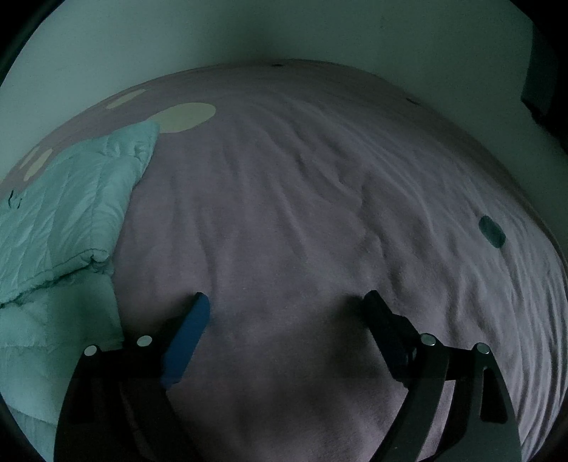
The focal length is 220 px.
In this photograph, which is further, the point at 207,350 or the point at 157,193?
the point at 157,193

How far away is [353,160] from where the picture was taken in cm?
21.1

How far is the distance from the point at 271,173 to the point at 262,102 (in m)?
0.20

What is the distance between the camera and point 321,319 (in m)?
0.12

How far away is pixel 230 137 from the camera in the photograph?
0.740 feet

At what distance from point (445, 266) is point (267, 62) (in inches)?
28.08

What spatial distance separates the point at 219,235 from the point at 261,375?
0.09 metres

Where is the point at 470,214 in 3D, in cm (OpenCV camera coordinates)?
(21.6, -3.2, 18.5)

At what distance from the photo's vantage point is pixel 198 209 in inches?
6.27

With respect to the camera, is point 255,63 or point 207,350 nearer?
point 207,350

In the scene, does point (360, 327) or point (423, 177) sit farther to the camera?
point (423, 177)

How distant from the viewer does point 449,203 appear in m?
0.19

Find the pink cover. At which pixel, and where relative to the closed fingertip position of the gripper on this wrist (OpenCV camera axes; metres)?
(319, 213), offset (0.025, -0.058, 0.035)

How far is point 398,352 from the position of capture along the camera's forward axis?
0.07 metres

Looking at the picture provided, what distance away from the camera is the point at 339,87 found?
1.285 feet

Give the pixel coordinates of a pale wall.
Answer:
(248,32)

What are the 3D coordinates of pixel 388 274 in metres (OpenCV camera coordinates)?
(0.071, 0.022, 0.137)

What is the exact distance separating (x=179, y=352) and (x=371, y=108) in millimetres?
429

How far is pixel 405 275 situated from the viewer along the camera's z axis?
13.7 cm
